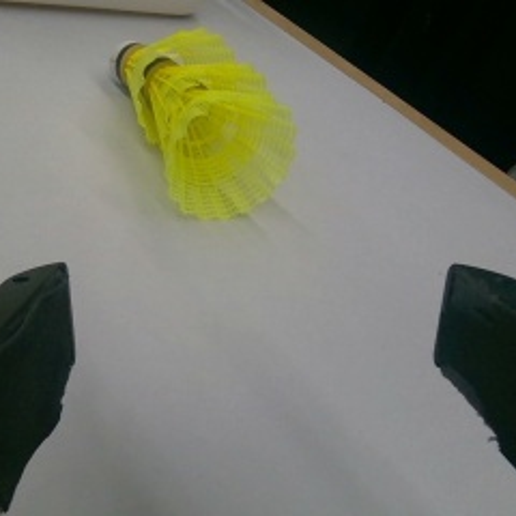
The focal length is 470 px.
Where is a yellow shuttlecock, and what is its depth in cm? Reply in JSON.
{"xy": [216, 123], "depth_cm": 24.2}
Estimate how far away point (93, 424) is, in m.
0.14
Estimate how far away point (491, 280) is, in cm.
8.5
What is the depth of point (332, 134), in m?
0.34
